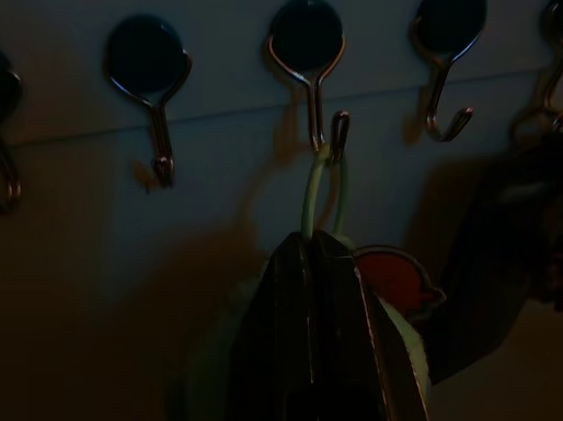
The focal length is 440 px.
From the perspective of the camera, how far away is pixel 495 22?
0.139 meters

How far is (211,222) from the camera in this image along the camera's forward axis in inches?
5.68

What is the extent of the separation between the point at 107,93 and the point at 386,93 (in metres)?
0.085

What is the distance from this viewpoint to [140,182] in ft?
0.429

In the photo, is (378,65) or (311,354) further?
(378,65)

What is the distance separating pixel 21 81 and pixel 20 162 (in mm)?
22

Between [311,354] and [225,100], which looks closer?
[311,354]

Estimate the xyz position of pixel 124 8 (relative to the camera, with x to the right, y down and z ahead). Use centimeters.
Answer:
(-4.0, -5.2, 10.9)

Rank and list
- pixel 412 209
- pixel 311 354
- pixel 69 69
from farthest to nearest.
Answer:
pixel 412 209, pixel 69 69, pixel 311 354

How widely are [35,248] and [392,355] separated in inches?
4.39

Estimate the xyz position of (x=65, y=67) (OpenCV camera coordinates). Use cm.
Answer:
(-5.6, -3.8, 11.2)

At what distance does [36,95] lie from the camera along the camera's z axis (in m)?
0.113

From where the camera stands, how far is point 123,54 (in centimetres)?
11.4

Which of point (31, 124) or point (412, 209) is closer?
point (31, 124)

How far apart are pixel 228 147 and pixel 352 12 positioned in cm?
5.4

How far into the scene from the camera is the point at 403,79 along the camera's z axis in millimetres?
140

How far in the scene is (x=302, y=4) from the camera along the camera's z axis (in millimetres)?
120

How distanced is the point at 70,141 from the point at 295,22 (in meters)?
0.071

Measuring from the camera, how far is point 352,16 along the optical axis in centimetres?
12.6

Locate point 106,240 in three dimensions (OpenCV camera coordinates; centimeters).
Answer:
(-5.5, 0.9, 13.9)

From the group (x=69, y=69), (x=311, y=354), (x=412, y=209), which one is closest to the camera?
(x=311, y=354)

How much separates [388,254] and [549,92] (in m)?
0.083

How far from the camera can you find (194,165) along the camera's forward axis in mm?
134
